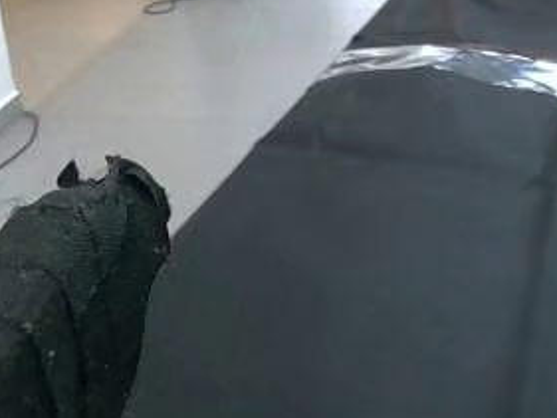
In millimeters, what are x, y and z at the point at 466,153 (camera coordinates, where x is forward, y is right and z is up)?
(372, 89, 26)

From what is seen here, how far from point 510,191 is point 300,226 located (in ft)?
0.306

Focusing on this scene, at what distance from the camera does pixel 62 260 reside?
0.077 m

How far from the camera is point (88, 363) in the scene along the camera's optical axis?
3.12 inches

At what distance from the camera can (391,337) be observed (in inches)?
10.51

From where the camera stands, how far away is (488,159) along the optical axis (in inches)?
14.45

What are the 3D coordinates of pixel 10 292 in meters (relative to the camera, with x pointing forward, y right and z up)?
(0.072, -0.023, -0.007)

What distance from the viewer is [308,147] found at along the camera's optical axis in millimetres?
388

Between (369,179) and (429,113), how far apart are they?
0.253 feet

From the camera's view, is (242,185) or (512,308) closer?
(512,308)

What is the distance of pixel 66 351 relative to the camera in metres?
0.075

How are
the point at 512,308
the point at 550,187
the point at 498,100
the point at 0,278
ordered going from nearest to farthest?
the point at 0,278
the point at 512,308
the point at 550,187
the point at 498,100

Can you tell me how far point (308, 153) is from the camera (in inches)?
15.01

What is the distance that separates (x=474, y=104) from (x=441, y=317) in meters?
0.181

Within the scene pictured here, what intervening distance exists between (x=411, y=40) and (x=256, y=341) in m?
0.306

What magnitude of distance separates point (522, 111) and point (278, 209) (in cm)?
15.4

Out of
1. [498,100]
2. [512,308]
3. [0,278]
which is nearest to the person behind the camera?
[0,278]

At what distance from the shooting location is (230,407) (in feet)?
0.811

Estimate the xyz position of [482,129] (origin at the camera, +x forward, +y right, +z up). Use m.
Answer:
(0.394, 0.103, 0.040)

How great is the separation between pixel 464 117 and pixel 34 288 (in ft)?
1.173

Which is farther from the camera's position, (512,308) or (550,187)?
(550,187)

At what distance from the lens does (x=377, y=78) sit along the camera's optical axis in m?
0.458
